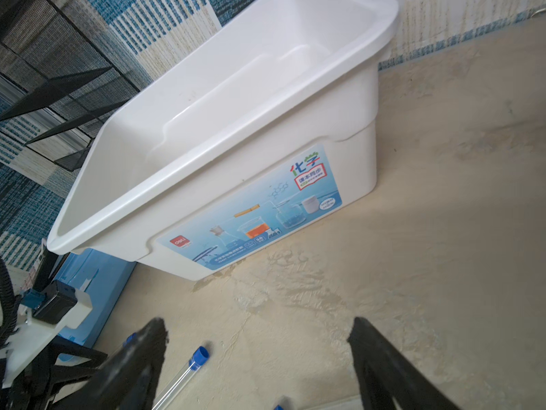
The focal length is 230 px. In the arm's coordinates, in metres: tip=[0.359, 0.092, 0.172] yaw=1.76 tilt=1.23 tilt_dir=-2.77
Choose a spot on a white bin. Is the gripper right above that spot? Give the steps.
White bin: at (245, 138)
Going straight down, the gripper lands at: (341, 377)
Offset right in the image ≈ 0.001 m
Offset up in the image ≈ 0.108 m
Image right, in the arm's axes = (cos(yaw), sin(yaw)) = (cos(1.76), sin(1.76)) = (-0.188, 0.982)
Image up, in the arm's axes = (-sin(yaw), cos(yaw)) = (-0.982, -0.188)
Move = offset right × image right + offset up × image up = 0.001 × (-0.188, 0.982) + 0.108 × (-0.982, -0.188) = (-0.106, -0.019) m
New position = tip + move = (0.359, 0.092) + (-0.106, -0.019) = (0.253, 0.073) m
Length of the move = √((-0.106)² + (-0.019)²) = 0.108 m
Lined up (within 0.02 m)? 0.108 ≥ 0.02, so no
